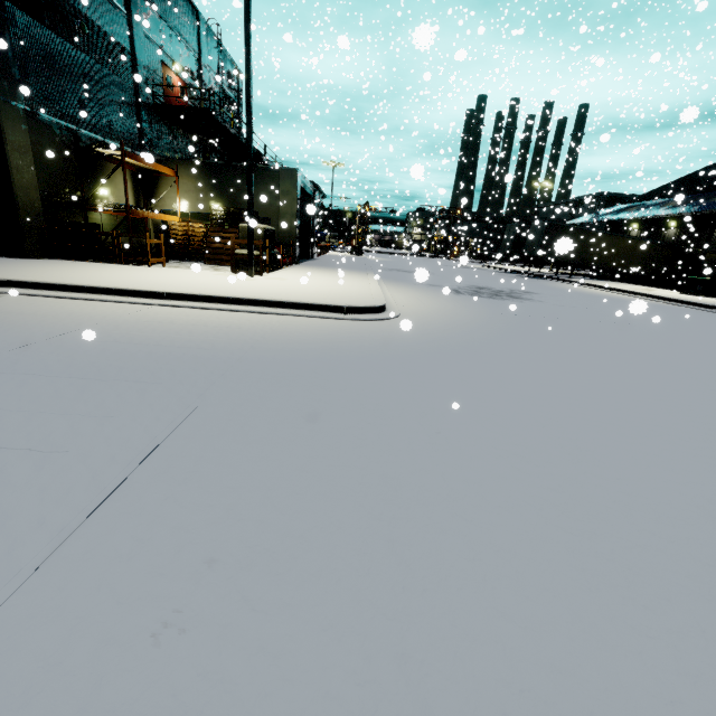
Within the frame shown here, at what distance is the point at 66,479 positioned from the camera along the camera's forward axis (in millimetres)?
2480

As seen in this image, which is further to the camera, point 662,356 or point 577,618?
point 662,356

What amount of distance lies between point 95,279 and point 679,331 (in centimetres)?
1637

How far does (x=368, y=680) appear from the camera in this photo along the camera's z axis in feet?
4.83

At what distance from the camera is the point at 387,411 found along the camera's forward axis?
12.7ft

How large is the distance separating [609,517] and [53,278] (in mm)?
12069

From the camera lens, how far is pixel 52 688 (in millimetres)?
1372

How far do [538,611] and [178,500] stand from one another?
220 centimetres

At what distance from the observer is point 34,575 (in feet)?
5.93

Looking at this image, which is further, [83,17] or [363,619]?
[83,17]

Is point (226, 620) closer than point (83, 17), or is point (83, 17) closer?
point (226, 620)

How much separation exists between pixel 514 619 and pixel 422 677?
1.87 feet

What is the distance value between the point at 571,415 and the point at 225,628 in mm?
4035

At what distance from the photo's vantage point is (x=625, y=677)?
5.14 ft

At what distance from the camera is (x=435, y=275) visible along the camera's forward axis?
24.2m

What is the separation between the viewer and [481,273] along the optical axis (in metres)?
31.1

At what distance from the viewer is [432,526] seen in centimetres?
231

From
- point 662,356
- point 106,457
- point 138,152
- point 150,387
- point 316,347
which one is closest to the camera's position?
point 106,457

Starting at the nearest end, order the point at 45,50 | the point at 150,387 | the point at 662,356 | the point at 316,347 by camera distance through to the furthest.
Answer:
the point at 150,387 → the point at 316,347 → the point at 662,356 → the point at 45,50

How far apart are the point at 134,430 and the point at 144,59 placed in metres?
23.5

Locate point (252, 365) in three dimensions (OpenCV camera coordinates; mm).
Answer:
(-1453, 100, 4922)

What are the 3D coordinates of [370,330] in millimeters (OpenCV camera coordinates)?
(268, -572, 7469)

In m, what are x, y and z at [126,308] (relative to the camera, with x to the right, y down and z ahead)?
(-4.97, -1.07, 7.70)
